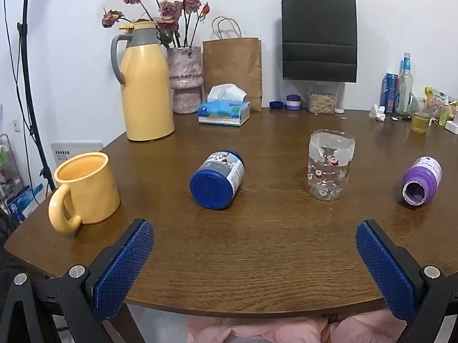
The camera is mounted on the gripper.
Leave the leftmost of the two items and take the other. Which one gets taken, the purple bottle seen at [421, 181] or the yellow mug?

the purple bottle

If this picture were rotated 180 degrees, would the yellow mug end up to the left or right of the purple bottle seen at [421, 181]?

right

